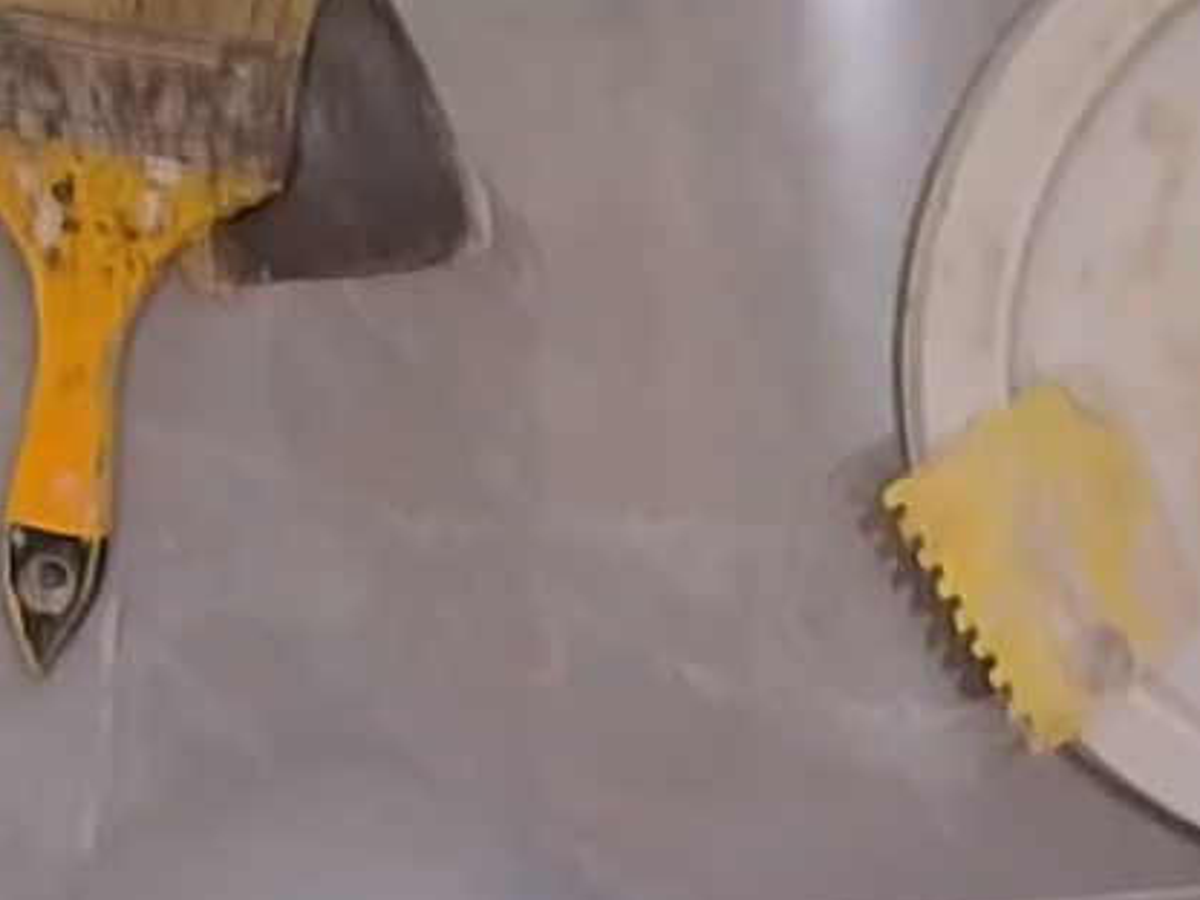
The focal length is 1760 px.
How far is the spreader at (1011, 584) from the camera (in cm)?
49.4
